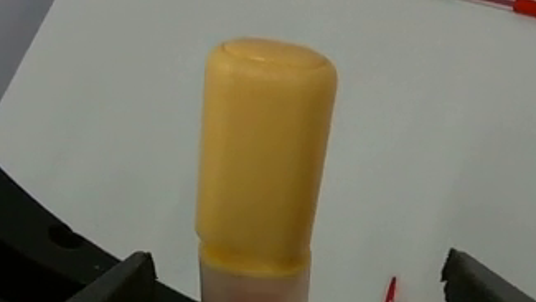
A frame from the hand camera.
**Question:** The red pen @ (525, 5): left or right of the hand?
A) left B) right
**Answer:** B

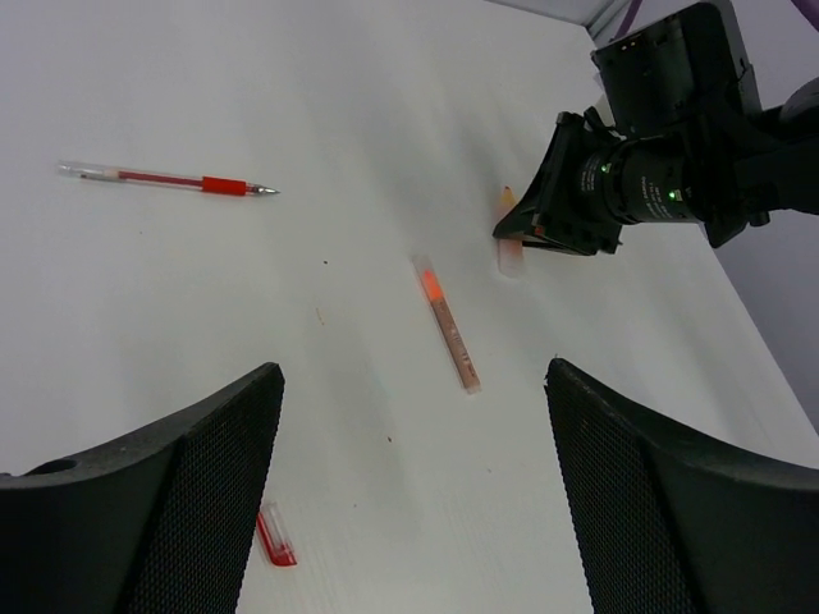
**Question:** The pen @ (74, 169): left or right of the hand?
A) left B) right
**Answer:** A

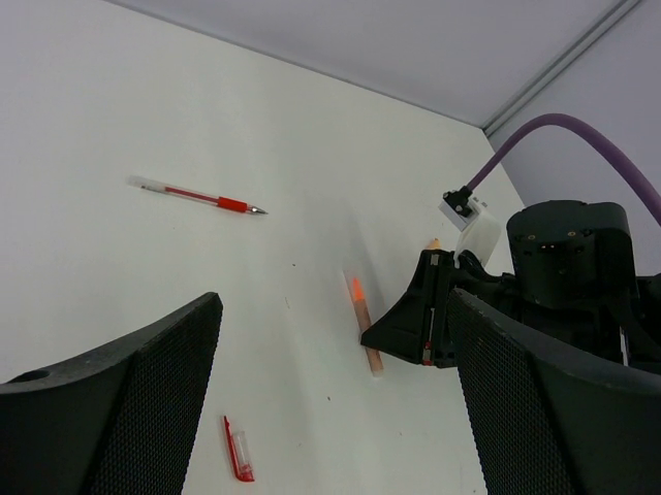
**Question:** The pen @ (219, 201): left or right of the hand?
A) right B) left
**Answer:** B

